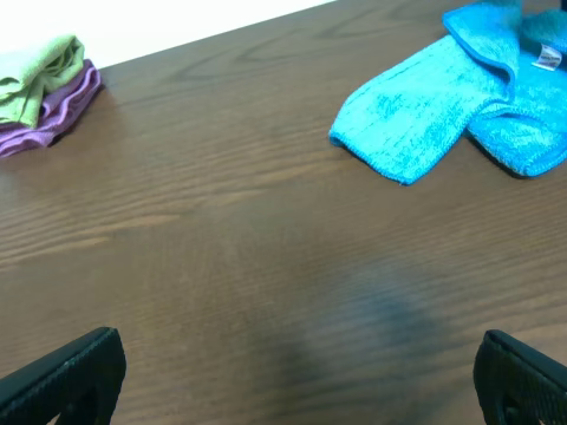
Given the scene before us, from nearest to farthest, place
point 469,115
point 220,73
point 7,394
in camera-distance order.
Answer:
point 7,394, point 469,115, point 220,73

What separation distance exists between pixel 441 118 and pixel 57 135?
16.50 inches

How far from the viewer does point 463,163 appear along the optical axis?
0.973 feet

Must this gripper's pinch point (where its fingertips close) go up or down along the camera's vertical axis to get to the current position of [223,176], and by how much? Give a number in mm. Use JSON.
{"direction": "up", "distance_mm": 66}

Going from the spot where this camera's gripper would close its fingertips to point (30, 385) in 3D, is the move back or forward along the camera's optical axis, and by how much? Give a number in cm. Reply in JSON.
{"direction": "back", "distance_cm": 2.9}

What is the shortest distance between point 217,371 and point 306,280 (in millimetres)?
78

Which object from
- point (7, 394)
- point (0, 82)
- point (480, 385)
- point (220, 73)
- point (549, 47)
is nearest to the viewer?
point (7, 394)

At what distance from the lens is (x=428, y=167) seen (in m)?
0.295

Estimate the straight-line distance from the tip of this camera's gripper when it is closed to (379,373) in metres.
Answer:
0.133

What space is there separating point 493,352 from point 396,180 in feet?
0.733

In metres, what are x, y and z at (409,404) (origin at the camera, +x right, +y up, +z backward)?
(0.064, -0.098, -0.192)

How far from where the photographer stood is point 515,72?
1.035 ft

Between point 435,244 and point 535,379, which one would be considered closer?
point 535,379

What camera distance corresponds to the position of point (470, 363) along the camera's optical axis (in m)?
0.199

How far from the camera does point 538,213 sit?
0.253 meters

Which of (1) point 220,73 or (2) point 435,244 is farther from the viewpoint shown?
(1) point 220,73

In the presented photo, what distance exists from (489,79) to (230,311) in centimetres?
28.7

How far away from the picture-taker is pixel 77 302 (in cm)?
28.1

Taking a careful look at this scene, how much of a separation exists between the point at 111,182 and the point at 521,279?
0.347 m

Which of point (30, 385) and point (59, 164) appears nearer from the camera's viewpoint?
point (30, 385)

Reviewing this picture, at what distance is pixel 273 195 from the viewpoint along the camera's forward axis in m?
0.316

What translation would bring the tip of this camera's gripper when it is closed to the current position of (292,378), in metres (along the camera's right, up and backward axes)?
(0.003, -0.059, -0.119)

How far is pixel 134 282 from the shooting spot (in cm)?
28.3

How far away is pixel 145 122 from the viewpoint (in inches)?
17.09

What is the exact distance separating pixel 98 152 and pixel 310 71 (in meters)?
0.248

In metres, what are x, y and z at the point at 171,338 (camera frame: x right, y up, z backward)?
(-0.071, -0.080, -0.246)

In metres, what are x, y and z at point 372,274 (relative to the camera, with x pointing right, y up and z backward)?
(0.058, -0.040, -0.247)
